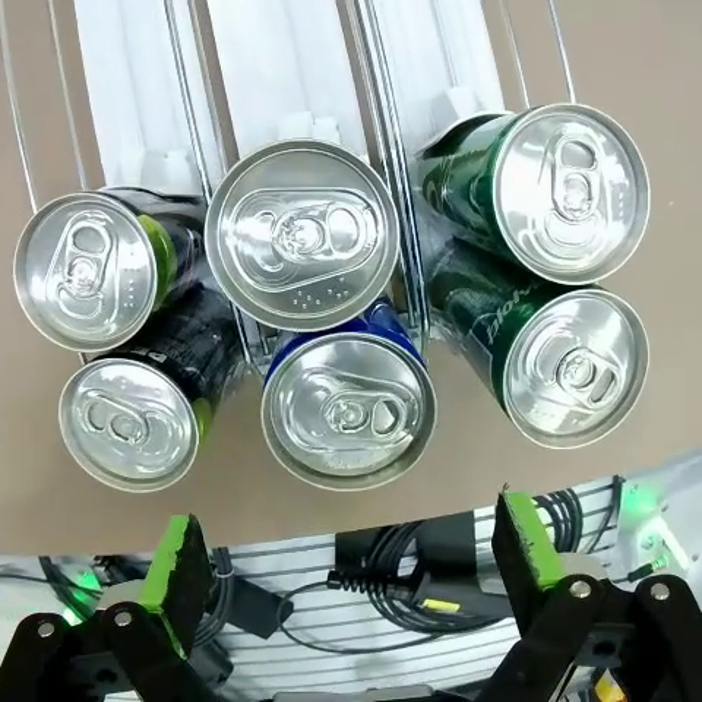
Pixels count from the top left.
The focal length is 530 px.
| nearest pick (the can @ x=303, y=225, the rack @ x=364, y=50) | the can |
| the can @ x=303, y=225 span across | 0.05 meters |
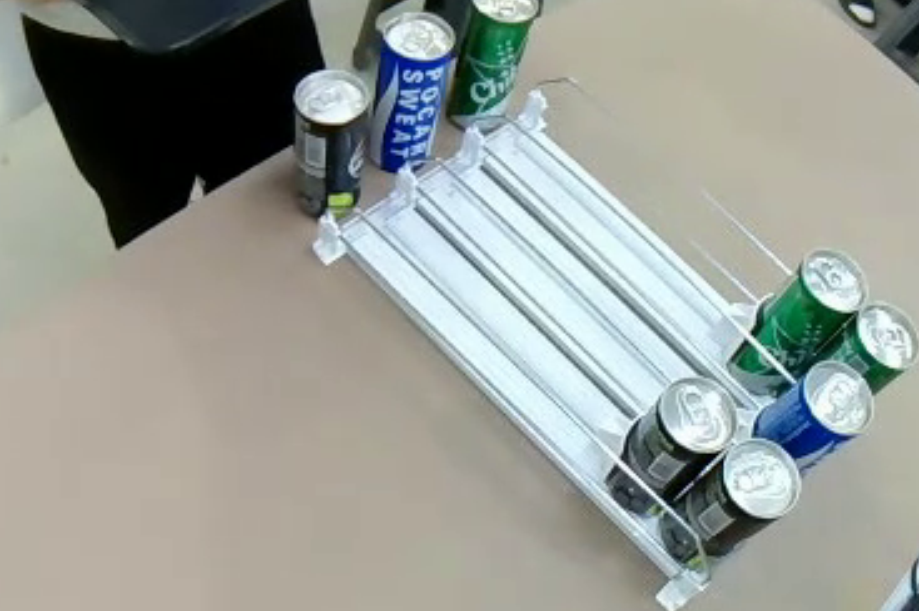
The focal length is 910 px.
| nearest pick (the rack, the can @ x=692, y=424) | the can |
